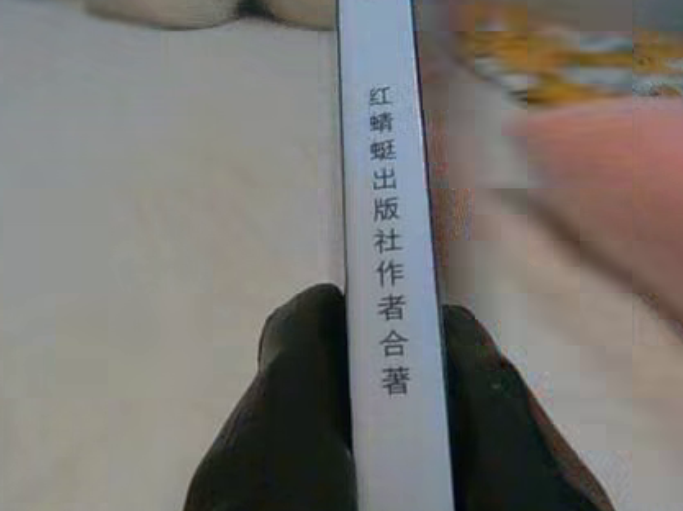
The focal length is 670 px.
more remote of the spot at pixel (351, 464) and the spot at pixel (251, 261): the spot at pixel (251, 261)
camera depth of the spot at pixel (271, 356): 7.6 centimeters
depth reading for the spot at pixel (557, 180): 57.8 centimeters
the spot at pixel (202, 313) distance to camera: 43.5 centimeters
